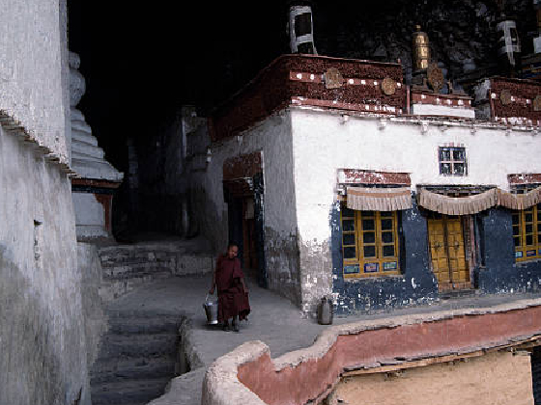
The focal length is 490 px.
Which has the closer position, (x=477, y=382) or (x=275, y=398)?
(x=275, y=398)

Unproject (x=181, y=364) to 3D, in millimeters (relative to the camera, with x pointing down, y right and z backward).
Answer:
(2328, -1278, -7116)

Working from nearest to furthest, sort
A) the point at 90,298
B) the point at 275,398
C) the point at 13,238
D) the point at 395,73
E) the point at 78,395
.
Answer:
the point at 13,238
the point at 275,398
the point at 78,395
the point at 90,298
the point at 395,73

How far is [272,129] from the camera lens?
9806 mm

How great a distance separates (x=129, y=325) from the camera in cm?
843

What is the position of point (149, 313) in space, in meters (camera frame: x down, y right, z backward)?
(1.97, -2.13, -8.76)

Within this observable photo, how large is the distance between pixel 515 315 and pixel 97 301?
23.9ft

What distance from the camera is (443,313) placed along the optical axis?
25.6 feet

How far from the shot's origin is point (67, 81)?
30.5 feet

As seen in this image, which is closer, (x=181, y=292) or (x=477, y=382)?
(x=477, y=382)

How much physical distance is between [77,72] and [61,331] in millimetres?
8486

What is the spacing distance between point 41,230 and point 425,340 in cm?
573

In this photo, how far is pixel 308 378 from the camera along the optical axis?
228 inches

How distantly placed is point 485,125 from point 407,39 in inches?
265

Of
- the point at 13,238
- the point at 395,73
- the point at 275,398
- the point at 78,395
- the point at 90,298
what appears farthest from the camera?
the point at 395,73

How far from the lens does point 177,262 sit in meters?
11.9

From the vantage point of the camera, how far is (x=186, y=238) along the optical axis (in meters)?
14.9

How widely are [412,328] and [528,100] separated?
767cm

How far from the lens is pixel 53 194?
603 centimetres

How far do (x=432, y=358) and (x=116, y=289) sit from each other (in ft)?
20.2

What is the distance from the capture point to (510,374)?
8.50m

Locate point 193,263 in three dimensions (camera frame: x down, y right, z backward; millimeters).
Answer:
(1514, -1883, -12185)
